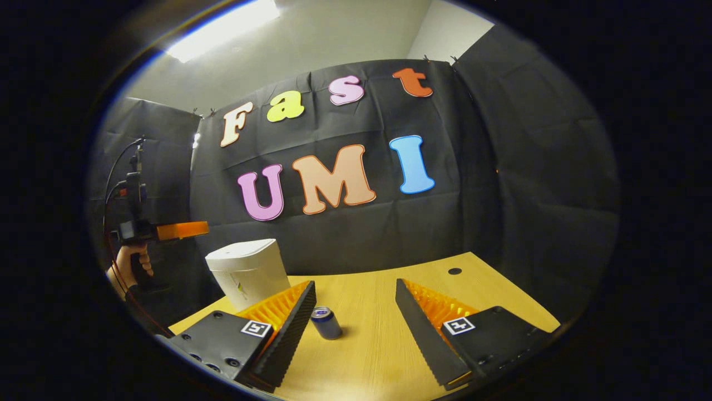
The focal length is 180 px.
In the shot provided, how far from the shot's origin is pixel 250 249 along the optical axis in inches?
17.17

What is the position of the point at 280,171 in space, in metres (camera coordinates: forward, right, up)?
(0.803, -0.345, 0.255)

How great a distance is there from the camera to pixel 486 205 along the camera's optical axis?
662 mm

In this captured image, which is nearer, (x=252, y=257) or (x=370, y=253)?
(x=252, y=257)

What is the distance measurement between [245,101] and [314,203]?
90.7cm

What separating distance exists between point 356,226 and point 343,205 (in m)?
0.119

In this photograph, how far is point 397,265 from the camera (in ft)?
2.598

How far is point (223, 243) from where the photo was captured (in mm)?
894

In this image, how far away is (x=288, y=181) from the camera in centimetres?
80.4

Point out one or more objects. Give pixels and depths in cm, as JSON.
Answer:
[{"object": "white garbage bin", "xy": [247, 272], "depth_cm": 38.3}, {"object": "pop can", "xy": [325, 323], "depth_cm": 36.1}]

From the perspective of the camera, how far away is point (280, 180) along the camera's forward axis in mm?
811

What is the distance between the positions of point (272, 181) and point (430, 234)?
786 millimetres

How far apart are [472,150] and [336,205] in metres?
0.678

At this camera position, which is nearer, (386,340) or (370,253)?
(386,340)

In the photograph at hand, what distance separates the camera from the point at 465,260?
25.39 inches

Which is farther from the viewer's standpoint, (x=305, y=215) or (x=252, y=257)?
(x=305, y=215)

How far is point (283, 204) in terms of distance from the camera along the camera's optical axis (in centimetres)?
82.9

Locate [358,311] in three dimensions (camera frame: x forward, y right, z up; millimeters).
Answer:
(503, 18, -327)
